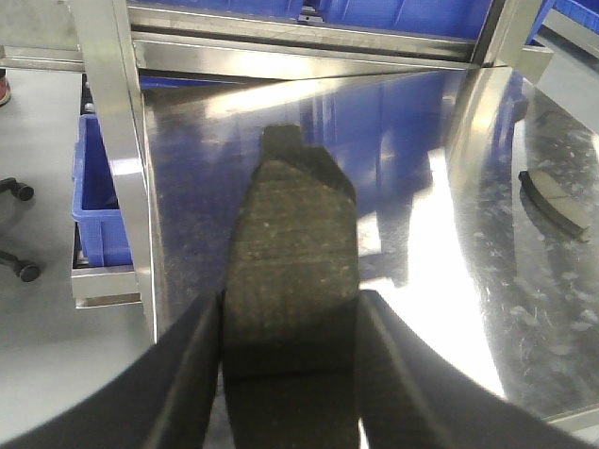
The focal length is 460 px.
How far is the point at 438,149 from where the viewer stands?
600 millimetres

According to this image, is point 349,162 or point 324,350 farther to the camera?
point 349,162

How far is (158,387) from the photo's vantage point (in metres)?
0.075

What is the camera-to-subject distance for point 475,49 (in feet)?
2.613

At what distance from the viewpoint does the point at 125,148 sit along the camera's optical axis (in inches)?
26.30

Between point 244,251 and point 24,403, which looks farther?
point 24,403

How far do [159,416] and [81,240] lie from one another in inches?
36.88

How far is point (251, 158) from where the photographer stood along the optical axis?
1.776 ft

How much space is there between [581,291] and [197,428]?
45.8cm

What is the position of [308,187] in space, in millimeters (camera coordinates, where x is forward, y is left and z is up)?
(114, -2, 9)

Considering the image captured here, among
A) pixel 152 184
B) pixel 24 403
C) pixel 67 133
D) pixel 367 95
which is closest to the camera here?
pixel 152 184

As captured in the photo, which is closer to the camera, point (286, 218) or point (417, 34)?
point (286, 218)

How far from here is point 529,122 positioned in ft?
2.211

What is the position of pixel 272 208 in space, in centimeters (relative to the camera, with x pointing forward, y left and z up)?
(11.1, 0.7, 0.4)

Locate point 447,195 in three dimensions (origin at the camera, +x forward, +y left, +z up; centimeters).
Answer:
(53.2, -16.7, 3.3)

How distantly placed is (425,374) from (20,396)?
4.128ft

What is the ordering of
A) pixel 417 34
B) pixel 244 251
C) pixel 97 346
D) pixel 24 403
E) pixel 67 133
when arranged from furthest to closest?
pixel 67 133
pixel 97 346
pixel 24 403
pixel 417 34
pixel 244 251

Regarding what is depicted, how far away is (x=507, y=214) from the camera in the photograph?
1.702 feet

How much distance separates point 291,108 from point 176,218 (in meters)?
0.262

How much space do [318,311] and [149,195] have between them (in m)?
0.404

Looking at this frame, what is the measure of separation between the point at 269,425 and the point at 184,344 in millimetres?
40

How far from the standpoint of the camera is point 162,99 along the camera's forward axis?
2.032ft

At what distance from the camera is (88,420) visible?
0.066m
